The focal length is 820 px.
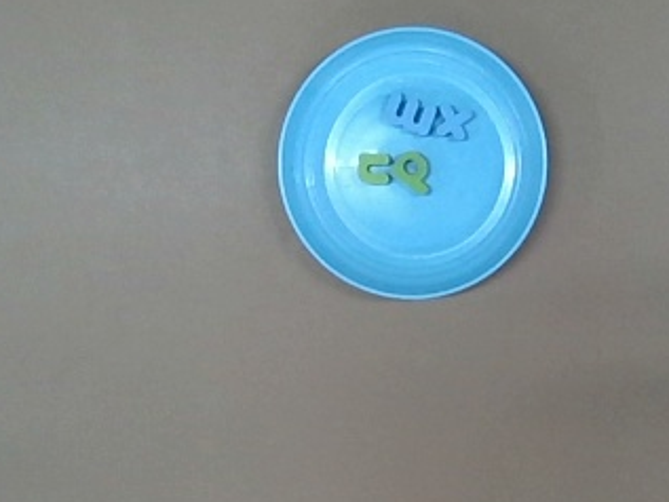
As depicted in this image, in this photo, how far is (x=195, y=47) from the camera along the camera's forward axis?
648 millimetres

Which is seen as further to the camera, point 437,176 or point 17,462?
point 17,462

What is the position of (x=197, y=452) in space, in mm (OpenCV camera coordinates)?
(-110, 164, 668)

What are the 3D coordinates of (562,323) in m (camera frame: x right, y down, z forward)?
(0.178, 0.057, 0.622)

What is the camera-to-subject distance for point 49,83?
2.182ft

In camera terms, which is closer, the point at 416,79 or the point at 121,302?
the point at 416,79

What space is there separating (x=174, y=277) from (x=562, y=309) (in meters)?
0.306

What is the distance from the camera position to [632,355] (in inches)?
24.24

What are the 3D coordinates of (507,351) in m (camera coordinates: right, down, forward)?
(0.136, 0.079, 0.629)

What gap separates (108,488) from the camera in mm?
680

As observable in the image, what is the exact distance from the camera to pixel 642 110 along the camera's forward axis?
605 mm

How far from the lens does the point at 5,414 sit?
0.687 meters

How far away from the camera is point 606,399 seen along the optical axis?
620 millimetres

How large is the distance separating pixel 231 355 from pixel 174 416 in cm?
7.0

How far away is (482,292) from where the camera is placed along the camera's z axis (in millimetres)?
629

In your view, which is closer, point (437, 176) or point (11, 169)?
point (437, 176)

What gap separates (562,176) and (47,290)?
1.363ft

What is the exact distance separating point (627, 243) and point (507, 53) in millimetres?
171

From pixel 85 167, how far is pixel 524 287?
355 millimetres

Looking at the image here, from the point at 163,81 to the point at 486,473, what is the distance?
39.7 centimetres

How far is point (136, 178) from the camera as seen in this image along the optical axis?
661 mm
